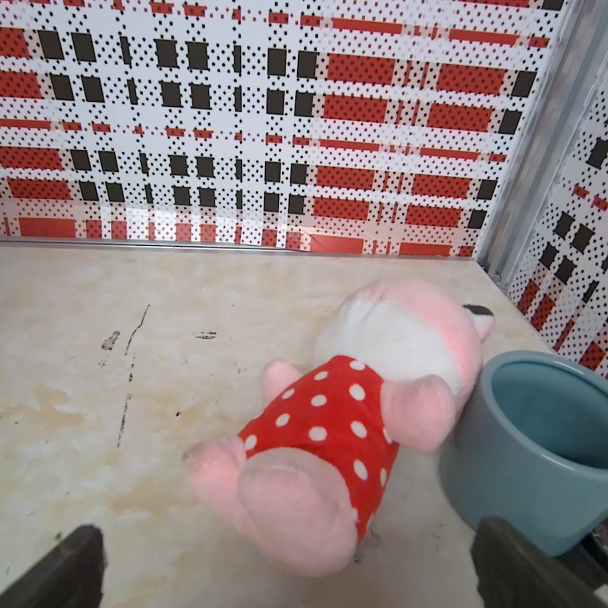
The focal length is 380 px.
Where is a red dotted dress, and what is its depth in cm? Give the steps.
Pixel: (322, 418)
Opposite edges: (282, 392), (389, 472)
Size in pixels = √((389 − 282)² + (472 − 392)²) = 134 px
True size ≈ 6.5 cm
Depth = focal length × true size ÷ size in pixels = 380 × 6.5 ÷ 134 = 18.4 cm
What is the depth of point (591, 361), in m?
0.357
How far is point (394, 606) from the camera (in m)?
0.188
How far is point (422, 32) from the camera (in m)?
0.370
